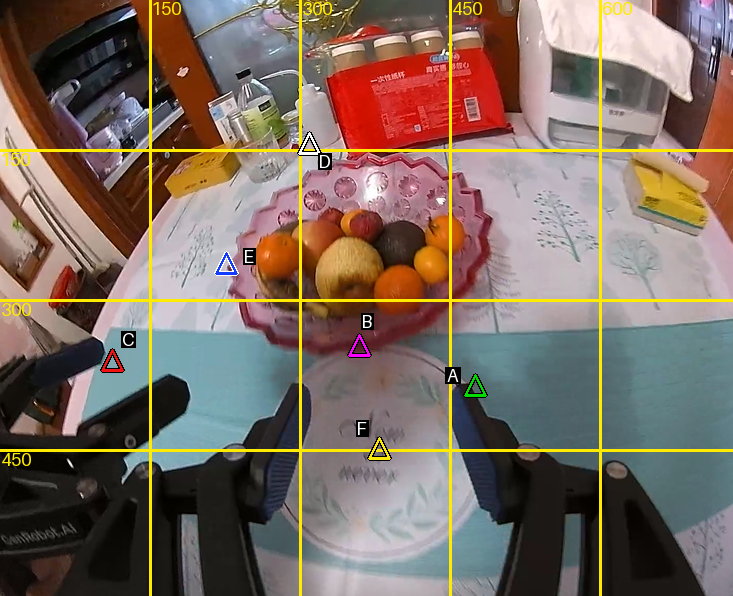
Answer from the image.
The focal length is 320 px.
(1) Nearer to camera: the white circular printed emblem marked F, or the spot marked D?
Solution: the white circular printed emblem marked F
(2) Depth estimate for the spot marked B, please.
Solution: 9.4 inches
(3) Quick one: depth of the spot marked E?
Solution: 17.2 inches
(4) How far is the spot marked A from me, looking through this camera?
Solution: 10.5 inches
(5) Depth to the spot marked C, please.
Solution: 15.5 inches
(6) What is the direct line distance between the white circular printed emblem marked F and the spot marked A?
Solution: 4.0 inches
